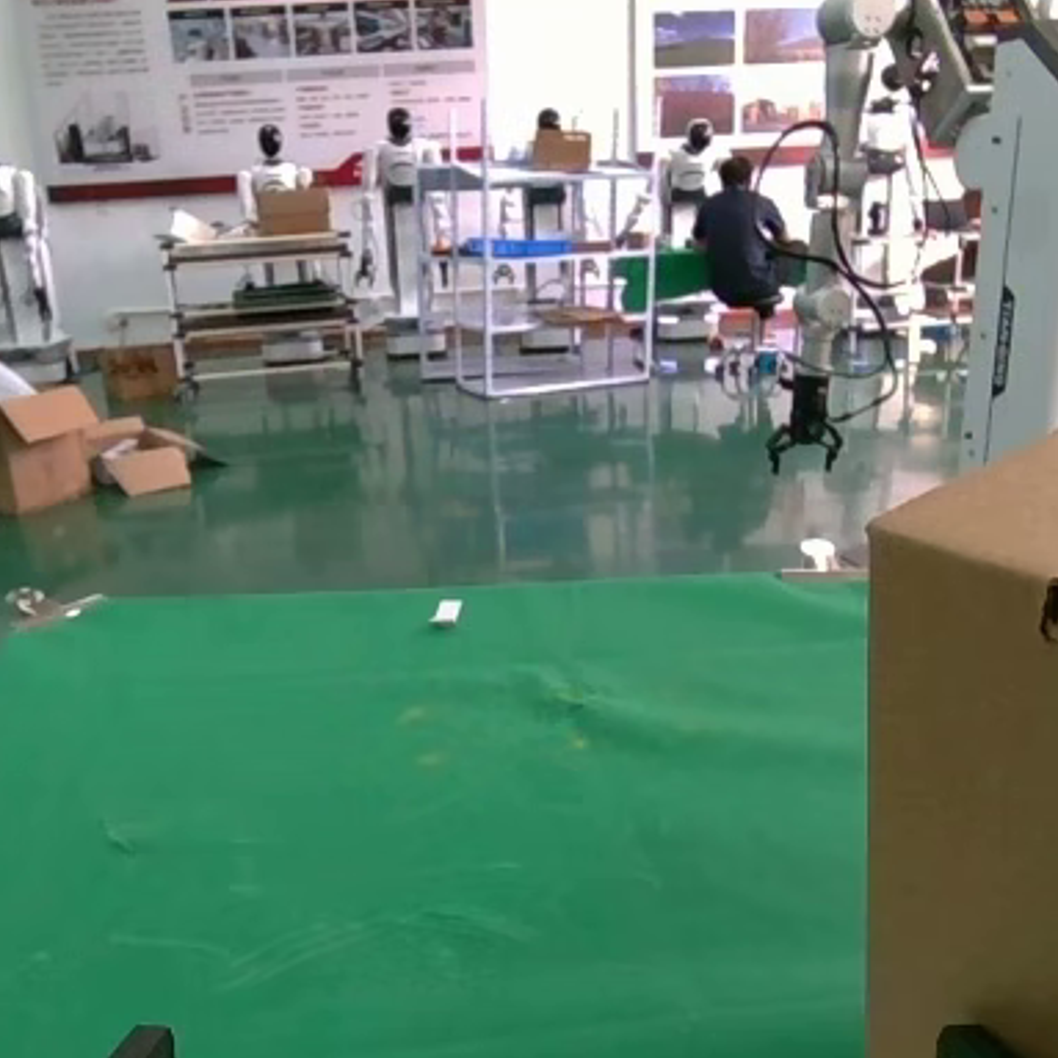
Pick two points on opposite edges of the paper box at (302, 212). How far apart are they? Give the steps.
Actual size ≈ 35.7 cm
Edges: (258, 212), (330, 212)
Apparent size = 330 - 258 = 72 px
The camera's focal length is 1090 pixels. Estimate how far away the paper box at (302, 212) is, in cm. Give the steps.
Distance = focal length * actual size / apparent size = 1090 * 35.7 / 72 = 540.5 cm
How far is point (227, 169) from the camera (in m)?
6.18
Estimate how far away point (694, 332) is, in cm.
564.4
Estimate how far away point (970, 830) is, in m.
0.19
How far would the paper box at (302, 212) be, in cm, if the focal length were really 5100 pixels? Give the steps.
Distance = focal length * actual size / apparent size = 5100 * 35.7 / 72 = 2528.8 cm
